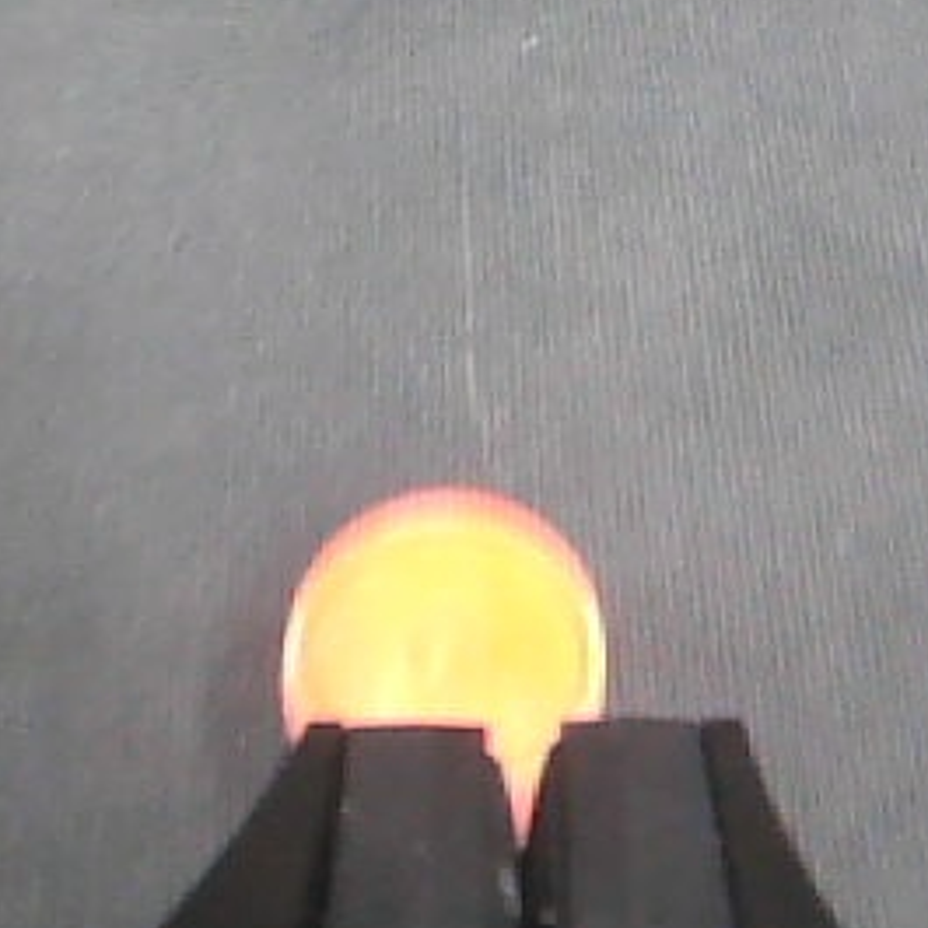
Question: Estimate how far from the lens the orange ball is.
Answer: approx. 25.8 cm

